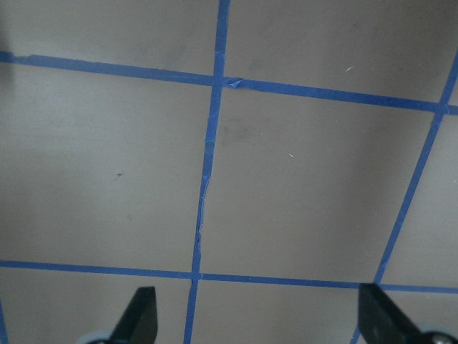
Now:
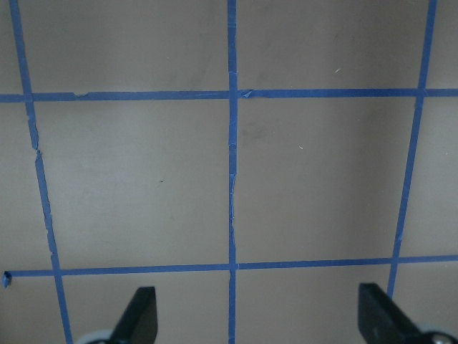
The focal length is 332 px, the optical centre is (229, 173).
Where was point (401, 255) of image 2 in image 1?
[382, 282]
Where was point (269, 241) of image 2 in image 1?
[240, 254]
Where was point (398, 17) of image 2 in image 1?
[434, 12]
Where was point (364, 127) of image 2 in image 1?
[368, 141]
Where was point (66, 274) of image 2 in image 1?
[1, 266]
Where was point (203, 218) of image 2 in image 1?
[166, 221]
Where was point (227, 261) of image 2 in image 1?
[189, 270]
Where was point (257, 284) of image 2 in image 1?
[221, 297]
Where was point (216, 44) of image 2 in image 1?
[203, 13]
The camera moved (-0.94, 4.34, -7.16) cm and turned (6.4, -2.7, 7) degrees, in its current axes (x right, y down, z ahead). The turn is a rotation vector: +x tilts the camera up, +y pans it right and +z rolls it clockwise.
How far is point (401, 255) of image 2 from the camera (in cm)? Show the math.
Same point in image 1: (382, 282)
Lens distortion: small
Without the rotation = (382, 282) rotated by (-6.4, 2.7, -7) degrees = (424, 306)
Disparity in y = 306 - 255 = 51 px
Pixels from centre = 306 - 173 = 133 px
Depth = (focal length · move down - pixels from centre · move ahead) / disparity = (332 · 4.34 - 133 · (-7.16)) / 51 = (1440.88 - (-952.28)) / 51 = 2393.16 / 51 = 46.9 cm
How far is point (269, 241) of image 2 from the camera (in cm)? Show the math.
Same point in image 1: (240, 254)
Lens distortion: small
Without the rotation = (240, 254) rotated by (-6.4, 2.7, -7) degrees = (269, 292)
Disparity in y = 292 - 241 = 51 px
Pixels from centre = 292 - 173 = 119 px
Depth = (focal length · move down - pixels from centre · move ahead) / disparity = (332 · 4.34 - 119 · (-7.16)) / 51 = (1440.88 - (-852.04)) / 51 = 2292.92 / 51 = 45.0 cm
